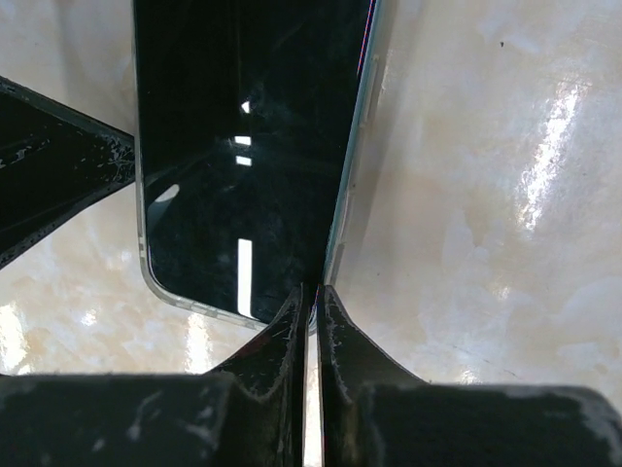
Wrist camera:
**Does the phone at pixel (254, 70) lie closer than 0.03 metres to the tips of the claw?**
no

